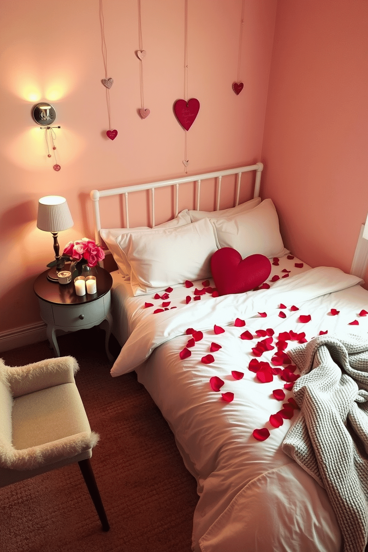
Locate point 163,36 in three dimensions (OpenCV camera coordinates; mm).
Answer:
(-114, -1346, 2463)

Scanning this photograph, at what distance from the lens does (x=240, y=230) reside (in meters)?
2.80

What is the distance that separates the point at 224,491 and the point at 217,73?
7.63 feet

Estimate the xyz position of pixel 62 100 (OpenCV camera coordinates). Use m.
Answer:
(-0.65, -0.94, 2.35)

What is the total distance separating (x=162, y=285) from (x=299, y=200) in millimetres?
1105

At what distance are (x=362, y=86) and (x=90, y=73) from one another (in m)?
1.45

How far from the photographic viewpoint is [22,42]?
2.16 metres

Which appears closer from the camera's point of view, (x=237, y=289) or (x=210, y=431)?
(x=210, y=431)

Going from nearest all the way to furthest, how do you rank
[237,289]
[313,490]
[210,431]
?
[313,490], [210,431], [237,289]

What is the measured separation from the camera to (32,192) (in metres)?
2.46

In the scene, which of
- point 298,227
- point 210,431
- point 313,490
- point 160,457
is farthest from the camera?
point 298,227

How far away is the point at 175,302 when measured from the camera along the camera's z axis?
7.96ft

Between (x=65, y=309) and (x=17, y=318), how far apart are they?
0.56 metres

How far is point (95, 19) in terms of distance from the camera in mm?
2277

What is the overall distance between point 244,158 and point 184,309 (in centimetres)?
136

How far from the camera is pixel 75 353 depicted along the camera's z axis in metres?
2.75

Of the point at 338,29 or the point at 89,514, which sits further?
the point at 338,29

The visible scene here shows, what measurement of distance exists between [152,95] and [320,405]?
6.34ft

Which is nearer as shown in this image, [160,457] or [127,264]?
[160,457]

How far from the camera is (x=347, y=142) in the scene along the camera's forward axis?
2.46m

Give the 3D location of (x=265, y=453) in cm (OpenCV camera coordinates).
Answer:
(29, 63, 156)

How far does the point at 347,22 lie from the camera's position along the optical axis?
7.55 ft

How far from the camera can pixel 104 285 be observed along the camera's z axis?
2.50 meters
